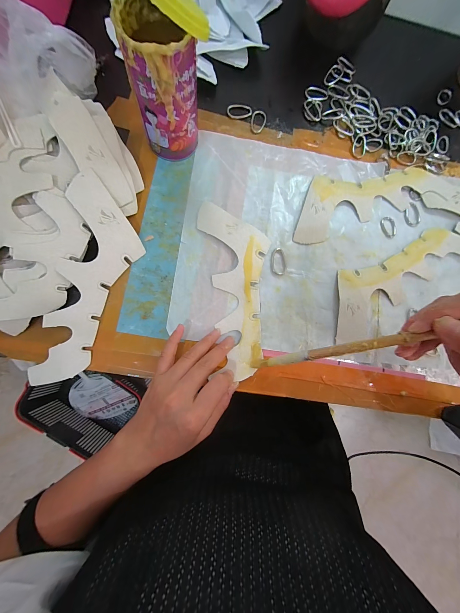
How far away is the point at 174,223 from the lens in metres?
0.295

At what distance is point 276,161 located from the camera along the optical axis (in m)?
0.319

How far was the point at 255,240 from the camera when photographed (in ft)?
0.961

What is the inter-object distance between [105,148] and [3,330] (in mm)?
222

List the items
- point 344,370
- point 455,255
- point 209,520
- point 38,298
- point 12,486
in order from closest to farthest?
point 209,520 < point 38,298 < point 344,370 < point 455,255 < point 12,486

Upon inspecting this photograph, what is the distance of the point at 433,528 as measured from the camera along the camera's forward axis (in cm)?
110.9

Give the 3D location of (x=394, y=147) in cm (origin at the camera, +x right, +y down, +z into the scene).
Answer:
(23.7, -22.9, 34.3)

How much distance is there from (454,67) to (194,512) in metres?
0.698

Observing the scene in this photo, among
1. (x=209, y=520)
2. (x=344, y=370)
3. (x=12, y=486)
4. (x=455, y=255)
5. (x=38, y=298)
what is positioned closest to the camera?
(x=209, y=520)

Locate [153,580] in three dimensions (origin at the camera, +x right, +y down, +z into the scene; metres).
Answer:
(-0.053, 0.189, 0.165)

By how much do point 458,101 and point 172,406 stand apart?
63.4 cm

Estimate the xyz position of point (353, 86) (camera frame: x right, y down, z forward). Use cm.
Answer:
(17.9, -31.9, 34.6)

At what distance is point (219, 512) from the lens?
0.682 feet

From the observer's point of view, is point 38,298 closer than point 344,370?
Yes

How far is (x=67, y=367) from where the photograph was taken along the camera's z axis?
0.852 feet

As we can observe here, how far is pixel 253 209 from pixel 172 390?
0.773ft

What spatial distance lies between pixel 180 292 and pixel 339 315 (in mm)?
193

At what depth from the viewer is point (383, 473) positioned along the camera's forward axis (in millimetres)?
1049

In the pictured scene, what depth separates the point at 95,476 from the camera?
24.0 cm

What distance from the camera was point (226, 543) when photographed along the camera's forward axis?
18.6 centimetres

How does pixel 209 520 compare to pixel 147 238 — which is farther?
pixel 147 238

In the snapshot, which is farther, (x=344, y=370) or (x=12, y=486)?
(x=12, y=486)

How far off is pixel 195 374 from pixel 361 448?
1149mm
